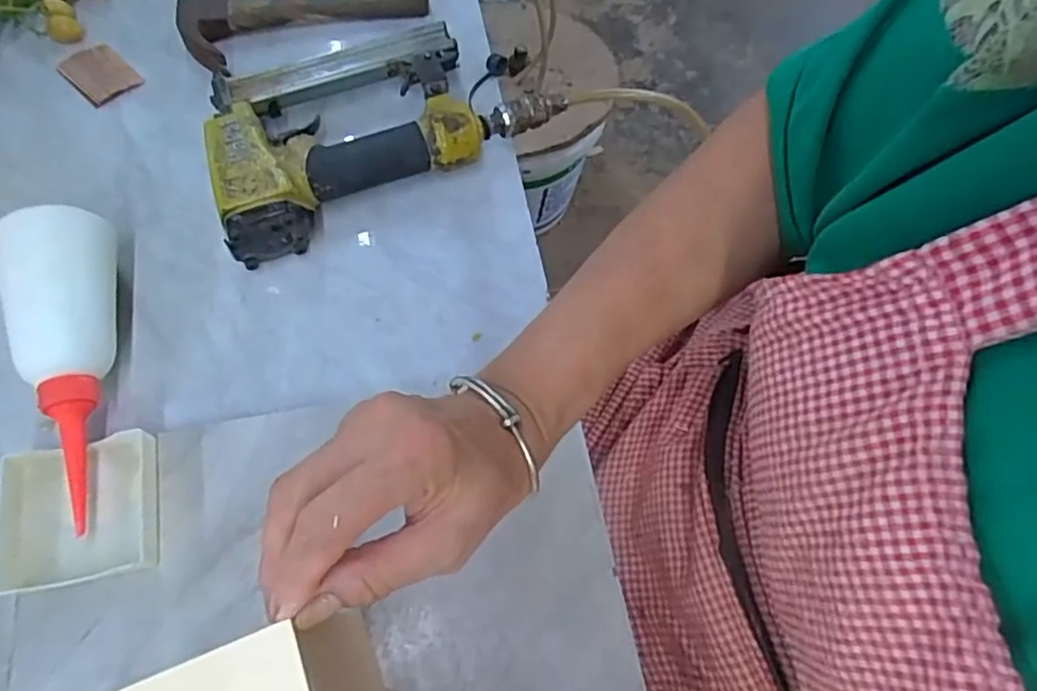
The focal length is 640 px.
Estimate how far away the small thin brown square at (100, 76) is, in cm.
48.7
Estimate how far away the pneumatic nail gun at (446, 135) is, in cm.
43.7
